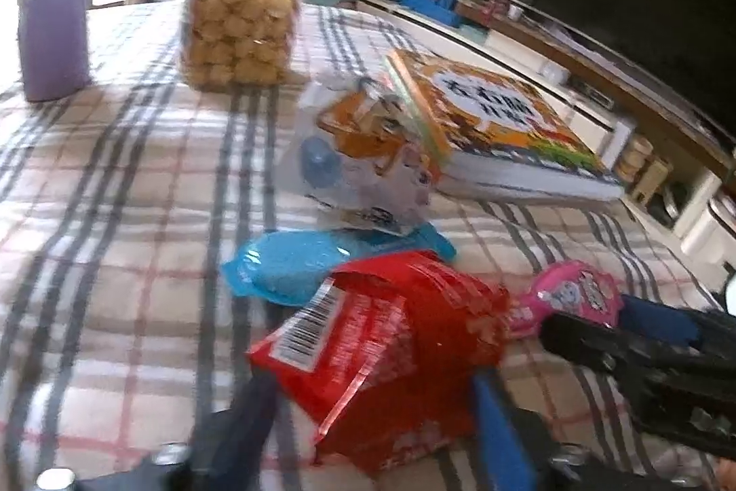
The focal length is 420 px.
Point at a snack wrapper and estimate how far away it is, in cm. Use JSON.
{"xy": [376, 359], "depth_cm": 10.3}
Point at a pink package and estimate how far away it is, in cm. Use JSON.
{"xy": [572, 288], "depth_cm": 18.7}
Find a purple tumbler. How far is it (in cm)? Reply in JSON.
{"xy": [45, 43], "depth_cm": 20.0}
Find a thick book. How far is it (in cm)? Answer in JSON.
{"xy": [493, 138], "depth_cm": 26.2}
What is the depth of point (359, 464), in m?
0.115
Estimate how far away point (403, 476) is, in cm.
12.5
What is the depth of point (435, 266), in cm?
13.1
